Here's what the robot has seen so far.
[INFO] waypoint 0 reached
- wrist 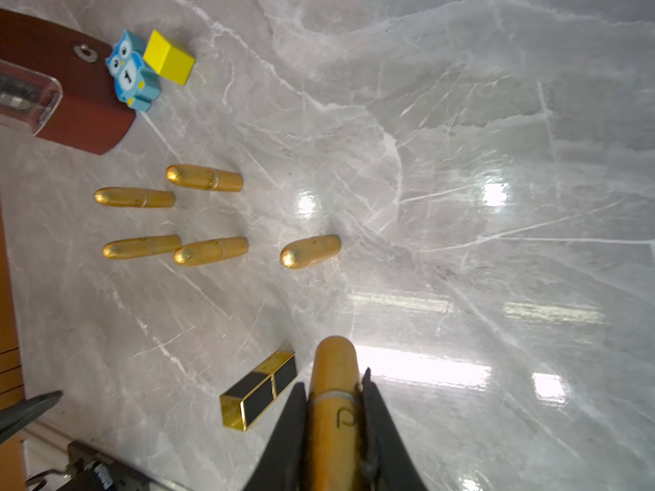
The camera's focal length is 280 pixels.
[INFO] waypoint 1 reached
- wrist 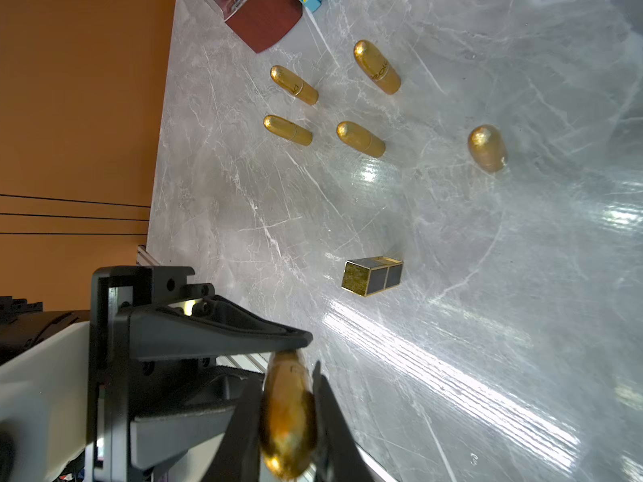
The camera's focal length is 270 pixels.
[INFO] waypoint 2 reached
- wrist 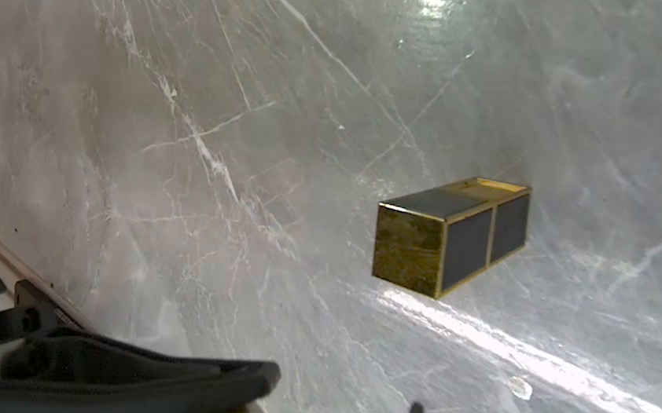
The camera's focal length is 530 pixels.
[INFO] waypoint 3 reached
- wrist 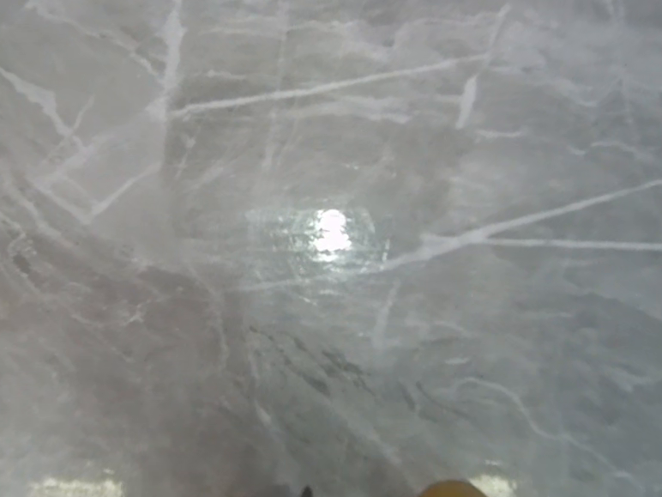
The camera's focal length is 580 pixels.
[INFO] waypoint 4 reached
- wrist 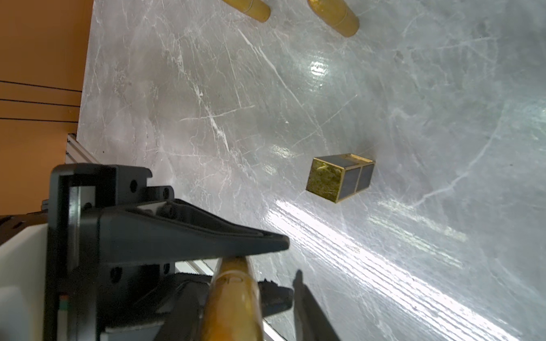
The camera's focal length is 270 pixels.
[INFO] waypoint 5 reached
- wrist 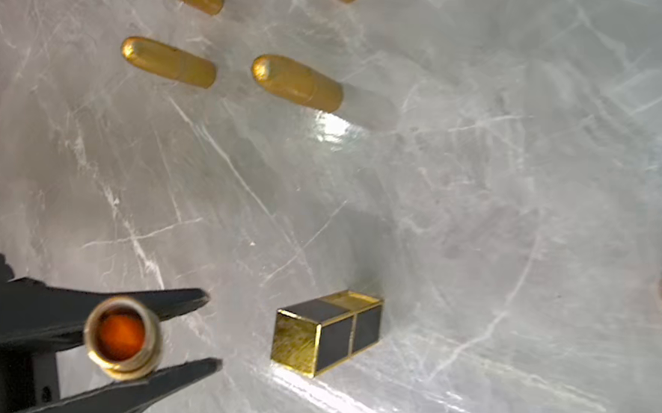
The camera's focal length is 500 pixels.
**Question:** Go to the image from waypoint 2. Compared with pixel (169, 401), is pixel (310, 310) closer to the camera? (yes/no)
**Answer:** no

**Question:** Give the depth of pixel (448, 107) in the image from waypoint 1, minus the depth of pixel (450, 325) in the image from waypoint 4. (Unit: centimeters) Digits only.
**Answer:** 3.5

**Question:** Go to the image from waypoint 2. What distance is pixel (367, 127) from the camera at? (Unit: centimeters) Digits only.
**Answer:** 25.3

